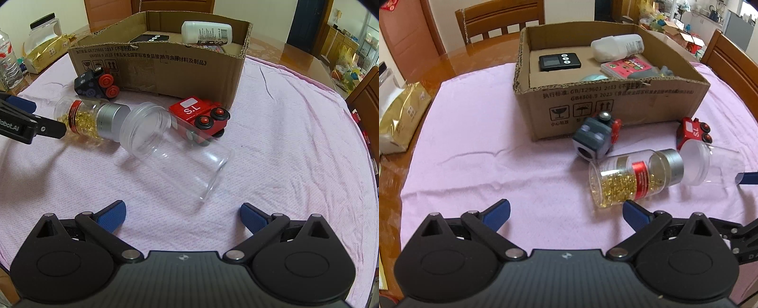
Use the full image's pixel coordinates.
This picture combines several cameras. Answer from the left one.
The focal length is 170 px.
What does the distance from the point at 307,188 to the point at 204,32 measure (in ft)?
0.90

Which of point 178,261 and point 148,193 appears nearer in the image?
point 178,261

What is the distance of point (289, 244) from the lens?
56 millimetres

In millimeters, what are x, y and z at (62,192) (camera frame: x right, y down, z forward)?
(-126, 31, 152)

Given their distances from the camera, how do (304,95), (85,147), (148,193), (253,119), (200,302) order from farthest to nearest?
(304,95) → (253,119) → (85,147) → (148,193) → (200,302)

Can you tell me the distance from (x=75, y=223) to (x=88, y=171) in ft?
0.33

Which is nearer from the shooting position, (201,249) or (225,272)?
(225,272)

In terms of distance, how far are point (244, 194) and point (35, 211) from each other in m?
0.22

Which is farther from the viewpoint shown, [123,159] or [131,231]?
[123,159]

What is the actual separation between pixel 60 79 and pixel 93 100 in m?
0.21

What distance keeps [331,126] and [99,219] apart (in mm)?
321

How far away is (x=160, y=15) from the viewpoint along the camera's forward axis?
302 millimetres

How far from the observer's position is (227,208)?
0.15m

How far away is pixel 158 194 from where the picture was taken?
155 millimetres

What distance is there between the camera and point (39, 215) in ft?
0.45

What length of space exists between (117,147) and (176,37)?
11.83 inches

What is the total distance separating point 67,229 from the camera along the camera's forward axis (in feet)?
0.24

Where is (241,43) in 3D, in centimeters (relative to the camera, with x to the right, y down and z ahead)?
(12.9, -26.6, 31.0)

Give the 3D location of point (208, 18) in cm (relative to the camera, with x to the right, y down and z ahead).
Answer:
(5.3, -31.3, 28.6)

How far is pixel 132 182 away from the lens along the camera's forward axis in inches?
6.31

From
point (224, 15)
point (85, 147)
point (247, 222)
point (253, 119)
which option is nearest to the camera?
point (247, 222)

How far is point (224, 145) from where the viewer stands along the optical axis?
183mm

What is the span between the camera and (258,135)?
192 millimetres
